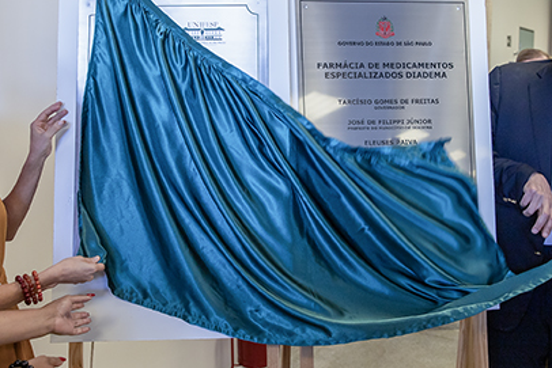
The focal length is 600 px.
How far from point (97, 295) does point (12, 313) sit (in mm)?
252

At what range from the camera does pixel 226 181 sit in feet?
4.88

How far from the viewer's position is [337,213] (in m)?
1.53

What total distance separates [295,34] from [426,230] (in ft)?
2.06

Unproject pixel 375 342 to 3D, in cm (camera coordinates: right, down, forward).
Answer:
(62, 98, 377)

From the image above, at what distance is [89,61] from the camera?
1.52 meters

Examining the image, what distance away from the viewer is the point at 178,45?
1519 millimetres

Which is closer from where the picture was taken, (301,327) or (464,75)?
(301,327)

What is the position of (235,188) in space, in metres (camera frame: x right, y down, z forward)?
(-0.10, 0.01, 1.49)

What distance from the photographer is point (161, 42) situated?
151 cm

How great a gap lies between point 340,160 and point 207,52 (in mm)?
443

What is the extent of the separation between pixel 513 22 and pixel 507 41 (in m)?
0.40

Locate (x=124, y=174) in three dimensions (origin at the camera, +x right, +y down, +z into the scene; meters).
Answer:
(-0.37, -0.02, 1.49)

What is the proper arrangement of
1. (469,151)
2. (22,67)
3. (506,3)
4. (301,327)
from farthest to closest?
1. (506,3)
2. (22,67)
3. (469,151)
4. (301,327)

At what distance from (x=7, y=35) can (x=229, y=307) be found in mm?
1251

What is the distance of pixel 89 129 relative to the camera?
4.94 feet

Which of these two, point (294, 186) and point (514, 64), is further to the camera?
point (514, 64)

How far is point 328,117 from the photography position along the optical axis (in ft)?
5.32

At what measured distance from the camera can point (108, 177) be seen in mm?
1492

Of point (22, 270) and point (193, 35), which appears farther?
point (22, 270)

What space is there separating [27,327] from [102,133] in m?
0.50

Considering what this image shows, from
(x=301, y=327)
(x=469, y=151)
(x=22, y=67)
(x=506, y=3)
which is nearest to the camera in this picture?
(x=301, y=327)

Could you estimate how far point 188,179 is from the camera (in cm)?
148
